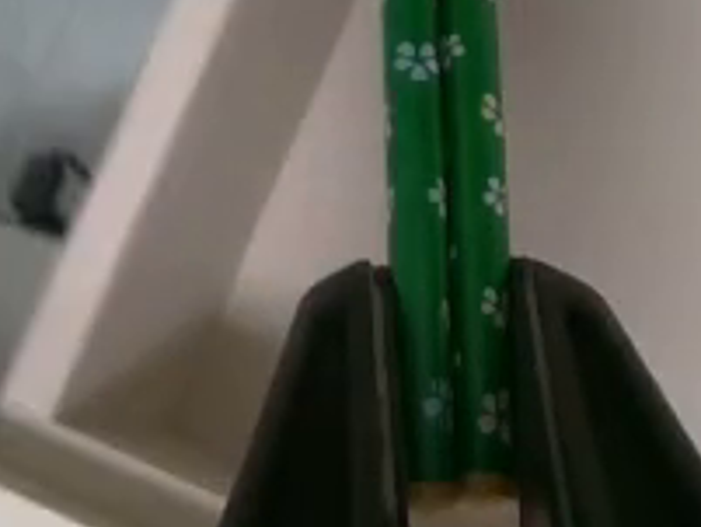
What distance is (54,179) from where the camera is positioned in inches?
34.55

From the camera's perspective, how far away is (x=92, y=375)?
0.383m

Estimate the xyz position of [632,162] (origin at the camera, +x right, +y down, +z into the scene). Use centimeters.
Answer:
(12.0, -4.2, 48.8)

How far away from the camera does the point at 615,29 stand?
500 mm

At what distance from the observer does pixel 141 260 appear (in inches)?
15.29

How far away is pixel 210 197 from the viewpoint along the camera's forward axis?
42.8cm

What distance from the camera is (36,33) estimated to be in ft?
3.040

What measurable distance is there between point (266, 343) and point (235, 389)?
0.023m

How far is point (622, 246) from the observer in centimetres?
47.7

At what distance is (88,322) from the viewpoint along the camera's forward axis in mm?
368

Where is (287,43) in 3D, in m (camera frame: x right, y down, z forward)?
(-0.024, -0.083, 0.442)

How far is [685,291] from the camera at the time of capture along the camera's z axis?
1.548 ft

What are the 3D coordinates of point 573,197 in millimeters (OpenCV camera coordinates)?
(95, -27, 485)
